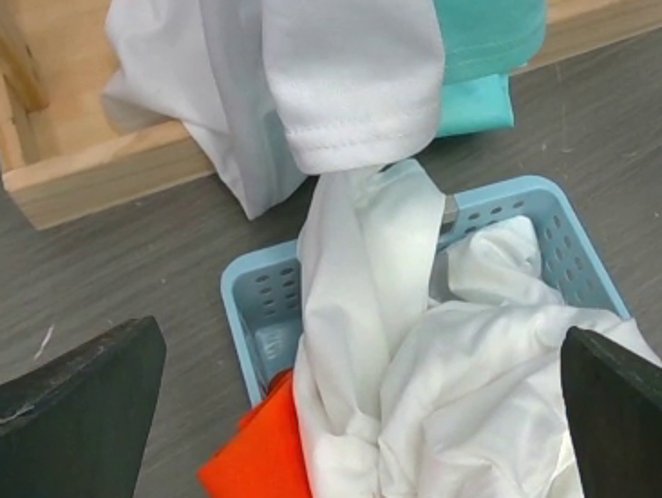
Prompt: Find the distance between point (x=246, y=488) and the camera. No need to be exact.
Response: Roughly 12 in.

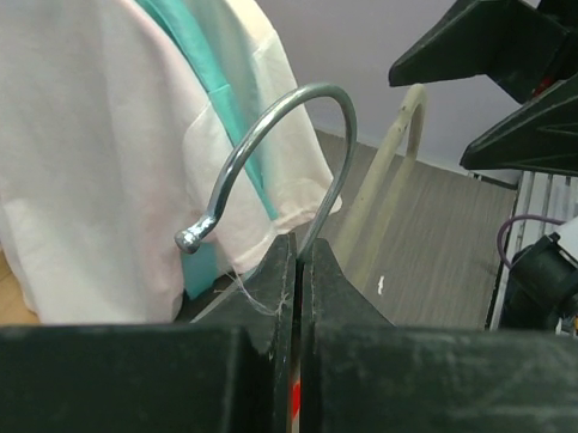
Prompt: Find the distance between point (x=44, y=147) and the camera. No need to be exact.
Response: Roughly 20 in.

